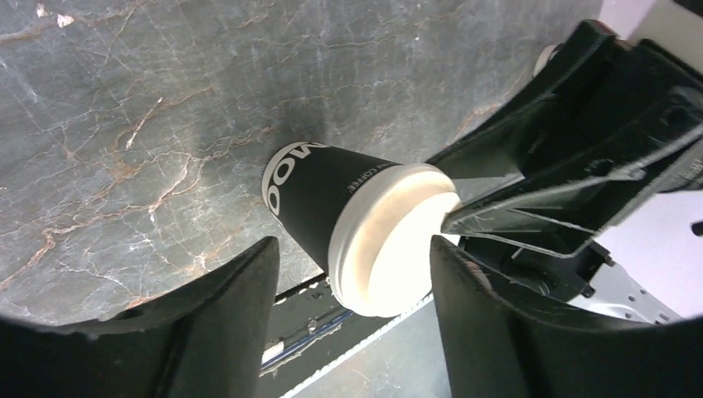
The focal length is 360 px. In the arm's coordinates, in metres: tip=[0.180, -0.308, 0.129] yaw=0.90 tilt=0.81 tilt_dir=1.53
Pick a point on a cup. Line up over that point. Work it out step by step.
Cup: pixel (360, 205)
Spot straight below the gripper: (232, 167)
Offset right in the image ≈ 0.020 m
Offset up in the image ≈ 0.005 m, after correcting for the viewing angle (in raw pixels, the point is below the landing spot)
Image right, in the arm's axes = (cos(yaw), sin(yaw)) = (cos(0.90), sin(0.90)) = (0.622, 0.783)
Image up, in the arm's axes = (-sin(yaw), cos(yaw)) = (-0.783, 0.622)
Move = offset right · image right + offset up · image up = 0.020 · (0.622, 0.783) + 0.005 · (-0.783, 0.622) = (0.009, 0.019) m
New position = tip + move = (0.180, -0.308) + (0.009, 0.019) = (0.189, -0.289) m
Distance to move = √(0.009² + 0.019²) = 0.021 m
Lined up to begin with (within 0.02 m)? 0.021 ≥ 0.02, so no
